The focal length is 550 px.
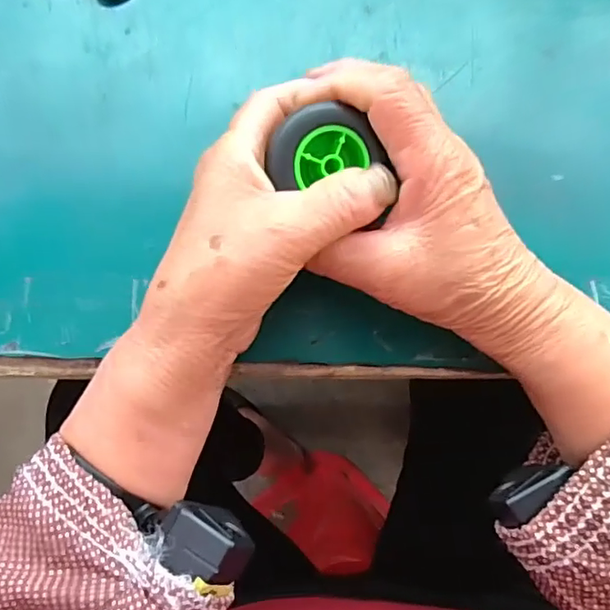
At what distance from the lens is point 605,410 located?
21.7 cm

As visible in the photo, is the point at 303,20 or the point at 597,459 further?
the point at 303,20

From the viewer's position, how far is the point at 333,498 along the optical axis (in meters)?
0.634

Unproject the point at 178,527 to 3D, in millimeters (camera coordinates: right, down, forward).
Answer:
(-48, 85, 199)

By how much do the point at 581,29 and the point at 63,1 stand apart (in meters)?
0.280

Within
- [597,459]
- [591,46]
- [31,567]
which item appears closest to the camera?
[31,567]

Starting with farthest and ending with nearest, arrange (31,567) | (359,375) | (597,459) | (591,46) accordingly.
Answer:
(591,46) → (359,375) → (597,459) → (31,567)

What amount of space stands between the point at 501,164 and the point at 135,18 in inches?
8.38

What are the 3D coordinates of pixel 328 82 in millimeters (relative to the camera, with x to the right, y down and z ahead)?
(9, -85, 219)

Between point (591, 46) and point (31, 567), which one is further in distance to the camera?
point (591, 46)

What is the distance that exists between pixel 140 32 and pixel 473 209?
0.212 metres

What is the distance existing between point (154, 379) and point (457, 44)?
0.798 feet

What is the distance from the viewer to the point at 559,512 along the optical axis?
215 mm

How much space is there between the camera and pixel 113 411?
0.681 ft

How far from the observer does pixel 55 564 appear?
0.191 m

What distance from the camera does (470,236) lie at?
21.6 centimetres

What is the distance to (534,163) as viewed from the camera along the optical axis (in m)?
0.295

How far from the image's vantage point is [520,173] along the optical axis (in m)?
0.294

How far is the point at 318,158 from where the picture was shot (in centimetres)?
22.2

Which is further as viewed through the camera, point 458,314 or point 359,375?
point 359,375

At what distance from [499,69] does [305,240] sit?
0.179 m

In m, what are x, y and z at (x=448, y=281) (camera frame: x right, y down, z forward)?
(0.055, -0.008, 0.217)

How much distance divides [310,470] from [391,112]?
2.379ft
